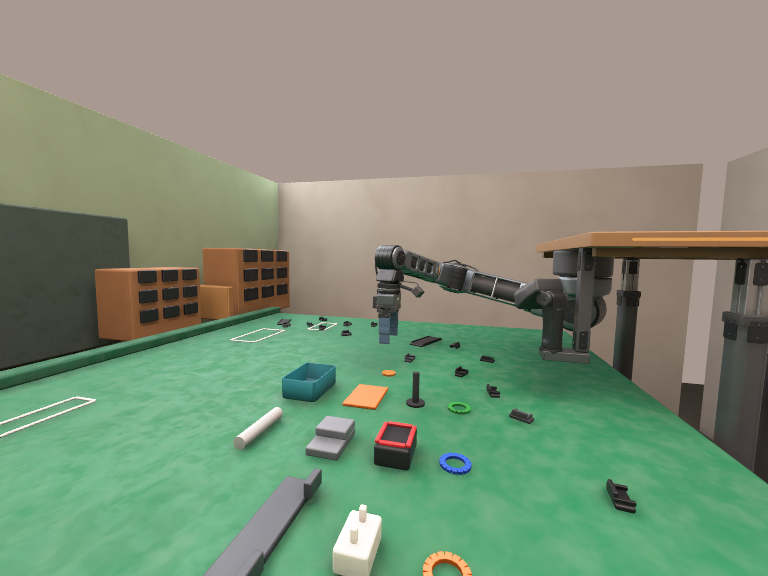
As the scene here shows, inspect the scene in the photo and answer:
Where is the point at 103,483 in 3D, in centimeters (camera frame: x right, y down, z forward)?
(-41.6, 29.0, 48.8)

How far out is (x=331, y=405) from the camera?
2.481 ft

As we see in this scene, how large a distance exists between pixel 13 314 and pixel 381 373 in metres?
1.263

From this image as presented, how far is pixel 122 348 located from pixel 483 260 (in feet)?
6.880

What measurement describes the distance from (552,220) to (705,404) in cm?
151.0

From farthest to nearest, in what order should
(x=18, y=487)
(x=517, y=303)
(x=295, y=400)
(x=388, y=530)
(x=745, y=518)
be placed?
(x=517, y=303), (x=295, y=400), (x=18, y=487), (x=745, y=518), (x=388, y=530)

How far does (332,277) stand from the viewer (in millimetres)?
2706

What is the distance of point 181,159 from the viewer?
6.039 feet

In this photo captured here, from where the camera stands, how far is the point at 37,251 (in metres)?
1.168

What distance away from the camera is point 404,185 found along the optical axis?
2.496m

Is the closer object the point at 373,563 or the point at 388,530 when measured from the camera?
the point at 373,563

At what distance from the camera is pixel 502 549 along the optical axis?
15.22 inches

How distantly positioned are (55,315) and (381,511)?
1464 mm

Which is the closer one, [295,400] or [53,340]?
[295,400]

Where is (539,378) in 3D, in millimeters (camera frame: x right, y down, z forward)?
(449, 261, 950)

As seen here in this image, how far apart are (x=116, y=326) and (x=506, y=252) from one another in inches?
87.88

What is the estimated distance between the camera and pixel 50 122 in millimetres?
1267

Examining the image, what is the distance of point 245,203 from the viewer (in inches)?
93.49

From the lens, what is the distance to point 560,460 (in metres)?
0.561

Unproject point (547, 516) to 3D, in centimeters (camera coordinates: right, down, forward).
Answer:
(21.7, 30.4, 43.8)

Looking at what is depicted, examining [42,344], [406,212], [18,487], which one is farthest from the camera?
[406,212]

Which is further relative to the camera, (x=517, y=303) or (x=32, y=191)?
(x=32, y=191)

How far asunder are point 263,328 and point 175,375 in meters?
0.627
